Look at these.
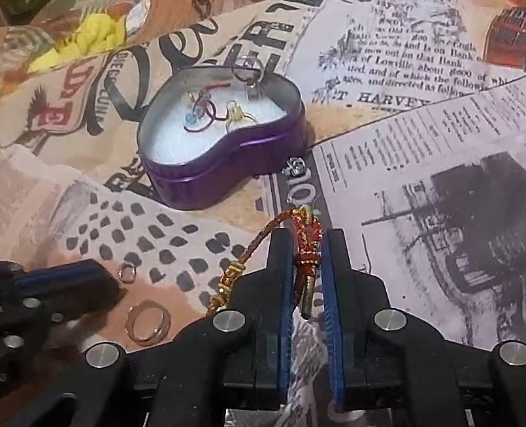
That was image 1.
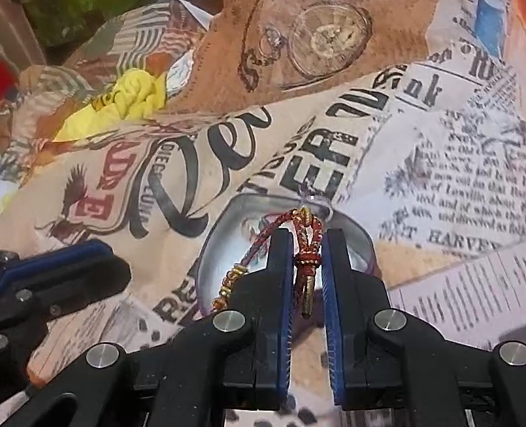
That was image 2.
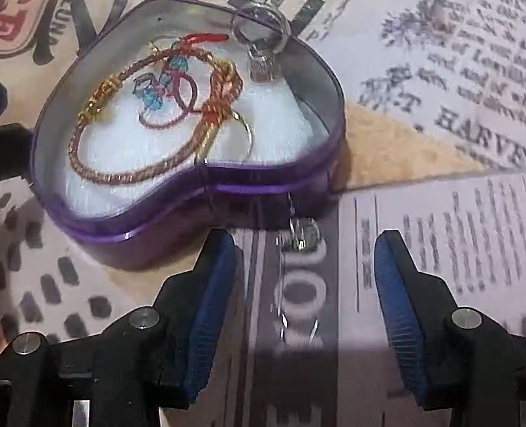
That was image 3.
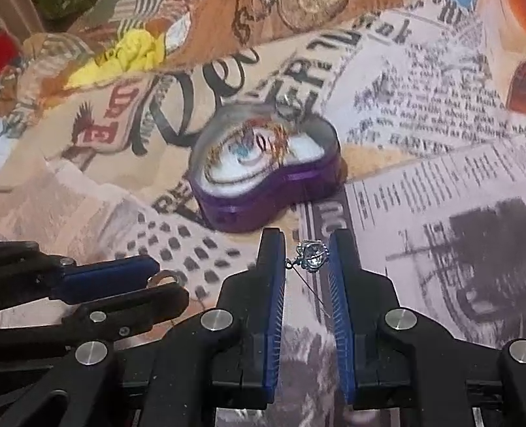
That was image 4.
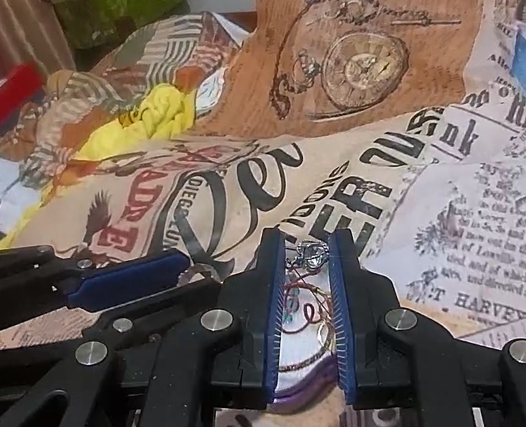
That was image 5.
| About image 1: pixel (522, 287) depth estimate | 0.151 m |
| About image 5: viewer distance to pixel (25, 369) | 0.103 m |
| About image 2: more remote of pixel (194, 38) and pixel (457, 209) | pixel (194, 38) |
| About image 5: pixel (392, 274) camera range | 0.264 m |
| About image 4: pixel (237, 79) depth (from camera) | 0.405 m |
